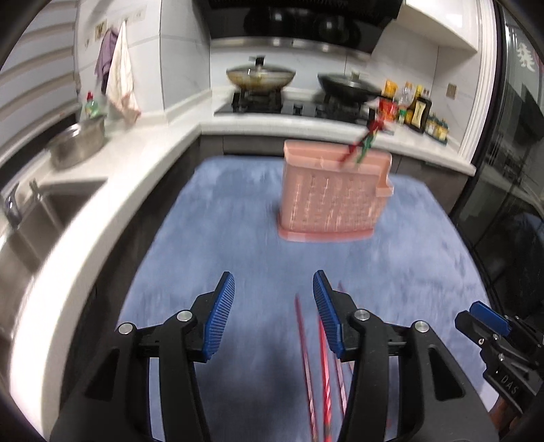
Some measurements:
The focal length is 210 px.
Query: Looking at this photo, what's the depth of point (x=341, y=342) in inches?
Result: 2.6 inches
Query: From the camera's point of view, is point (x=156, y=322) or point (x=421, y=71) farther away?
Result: Point (x=421, y=71)
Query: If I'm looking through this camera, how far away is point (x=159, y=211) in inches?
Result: 18.9 inches
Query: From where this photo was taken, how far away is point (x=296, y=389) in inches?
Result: 7.3 inches
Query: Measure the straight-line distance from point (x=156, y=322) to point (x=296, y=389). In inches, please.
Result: 8.0 inches
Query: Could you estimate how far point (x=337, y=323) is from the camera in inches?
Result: 2.9 inches
